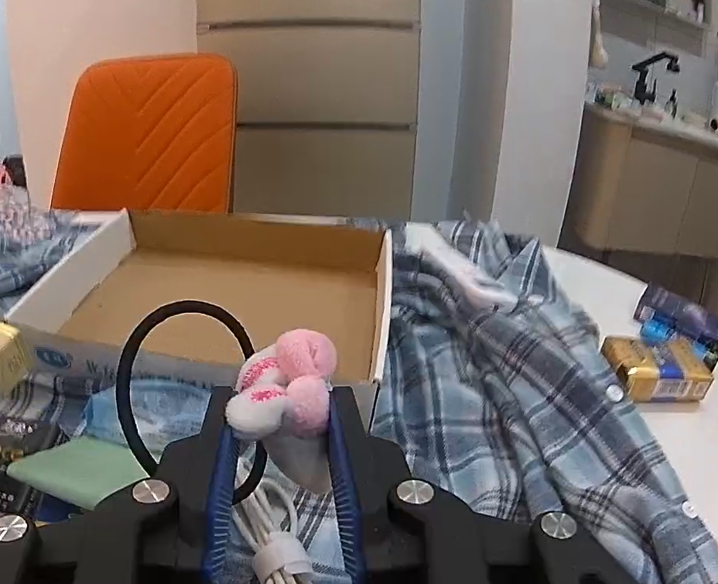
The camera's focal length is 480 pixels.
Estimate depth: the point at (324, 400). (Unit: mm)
113

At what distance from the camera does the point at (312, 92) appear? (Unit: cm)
103.7

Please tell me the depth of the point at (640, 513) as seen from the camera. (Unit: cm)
18.6

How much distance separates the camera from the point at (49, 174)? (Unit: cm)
157.6

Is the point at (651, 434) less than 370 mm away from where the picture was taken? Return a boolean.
true

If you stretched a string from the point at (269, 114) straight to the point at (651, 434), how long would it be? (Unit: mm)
1031

